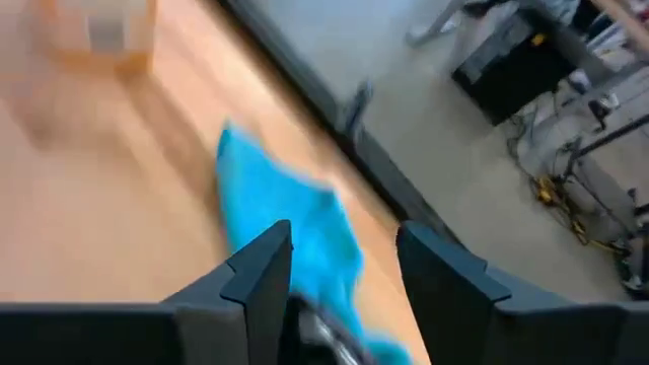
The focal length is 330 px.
how far forward along the tool axis is the microfiber cloth at (267,196) relative to the finger tips
No need to be exact.

Looks like 13 cm.

From the jaws, how far left or right is the microfiber cloth at (267,196)? No need to be exact.

Estimate: 5 cm to the left.

